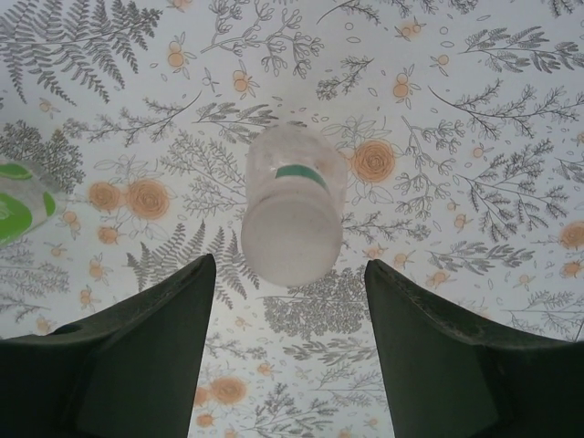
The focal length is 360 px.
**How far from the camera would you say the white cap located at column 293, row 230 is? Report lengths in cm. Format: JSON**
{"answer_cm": 13.4}

